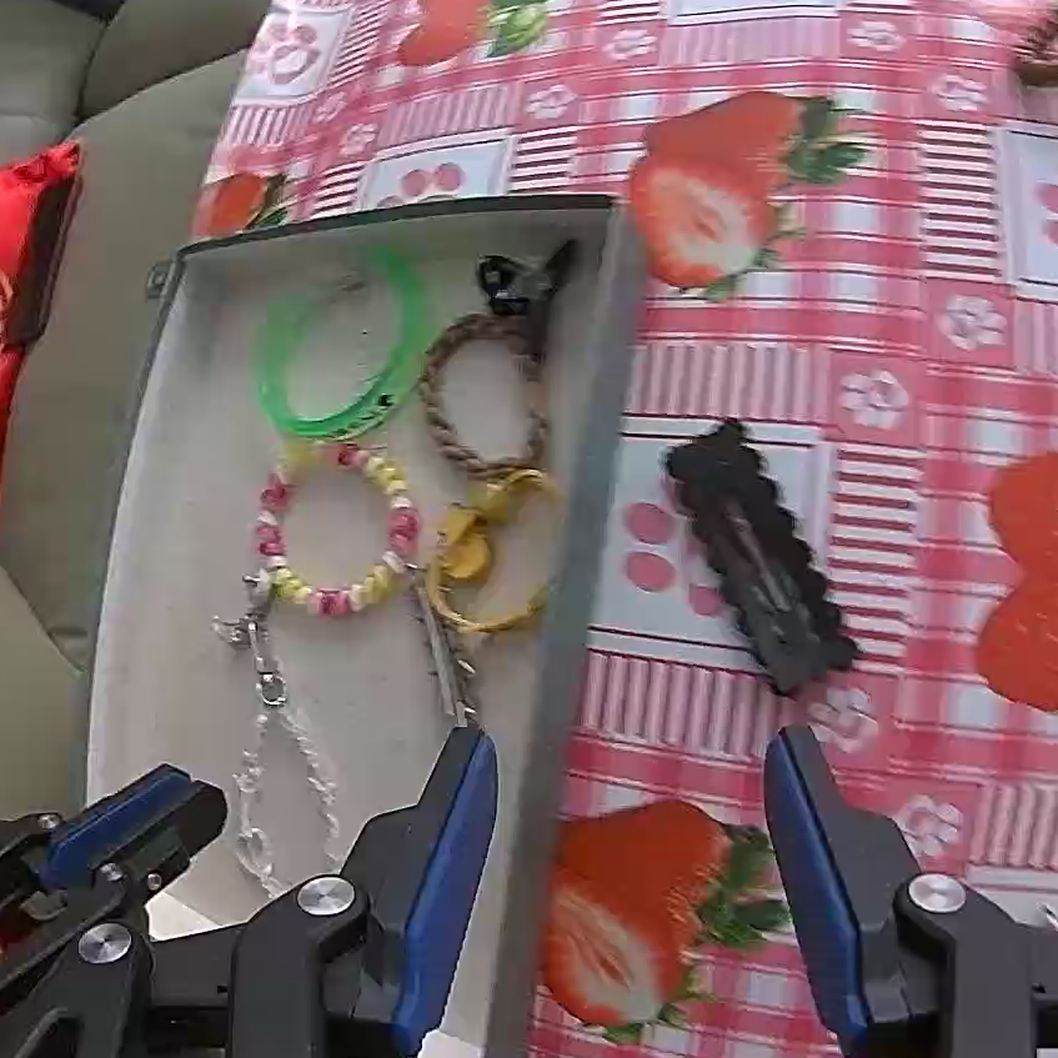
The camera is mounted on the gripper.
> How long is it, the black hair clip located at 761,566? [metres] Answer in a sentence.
At its longest, the black hair clip located at 761,566 measures roughly 0.081 m.
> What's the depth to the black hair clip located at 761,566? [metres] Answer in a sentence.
In this image, the depth of the black hair clip located at 761,566 is roughly 0.218 m.
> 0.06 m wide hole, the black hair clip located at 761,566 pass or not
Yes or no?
yes
